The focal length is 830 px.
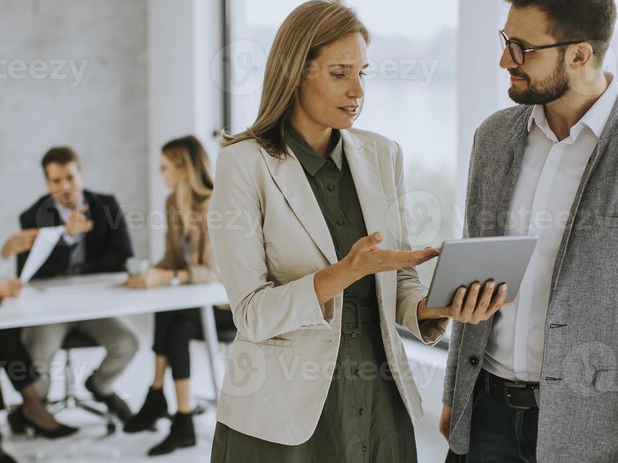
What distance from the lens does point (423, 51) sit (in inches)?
187

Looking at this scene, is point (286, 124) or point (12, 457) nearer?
point (286, 124)

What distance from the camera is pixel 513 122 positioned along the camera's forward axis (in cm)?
183

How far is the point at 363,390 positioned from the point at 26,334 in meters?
2.79

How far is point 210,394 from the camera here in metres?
4.74

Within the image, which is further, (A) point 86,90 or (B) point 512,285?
(A) point 86,90

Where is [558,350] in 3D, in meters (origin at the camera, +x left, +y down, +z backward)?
(-0.48, 0.23, -1.63)

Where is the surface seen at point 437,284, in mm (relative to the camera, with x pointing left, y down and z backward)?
(-244, 102, -1584)

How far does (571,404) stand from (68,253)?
338cm

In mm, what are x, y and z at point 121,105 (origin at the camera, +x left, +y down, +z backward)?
(1399, -940, -6169)

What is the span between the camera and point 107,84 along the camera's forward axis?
6090 mm

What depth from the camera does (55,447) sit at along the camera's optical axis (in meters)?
3.95

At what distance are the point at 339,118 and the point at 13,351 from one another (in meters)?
2.80

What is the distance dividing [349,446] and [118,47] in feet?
16.2

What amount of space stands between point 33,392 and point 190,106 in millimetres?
2617

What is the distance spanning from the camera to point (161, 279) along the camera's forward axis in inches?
166

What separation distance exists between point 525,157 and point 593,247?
0.27m

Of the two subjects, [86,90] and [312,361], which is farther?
[86,90]

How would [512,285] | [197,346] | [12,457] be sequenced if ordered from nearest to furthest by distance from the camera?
[512,285] → [12,457] → [197,346]

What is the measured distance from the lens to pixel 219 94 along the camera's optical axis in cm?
616

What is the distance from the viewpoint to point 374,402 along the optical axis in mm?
1832

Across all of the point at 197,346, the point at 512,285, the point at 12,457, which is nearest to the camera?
the point at 512,285

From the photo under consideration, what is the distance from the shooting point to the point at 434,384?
13.5 feet
